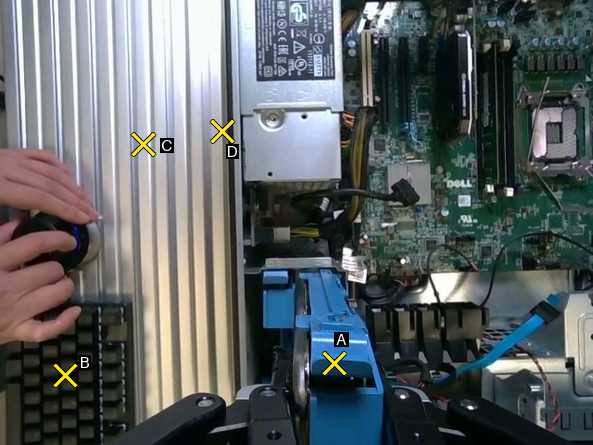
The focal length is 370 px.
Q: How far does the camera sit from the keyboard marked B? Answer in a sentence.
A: It's 371 millimetres away.
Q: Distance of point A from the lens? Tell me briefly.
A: Somewhere near 99 millimetres.
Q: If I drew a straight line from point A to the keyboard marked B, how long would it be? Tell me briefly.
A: Looks like 385 millimetres.
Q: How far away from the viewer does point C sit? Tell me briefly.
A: About 404 millimetres.
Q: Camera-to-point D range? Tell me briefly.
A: Looks like 403 millimetres.
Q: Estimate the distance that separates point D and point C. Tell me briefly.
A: Looks like 90 millimetres.
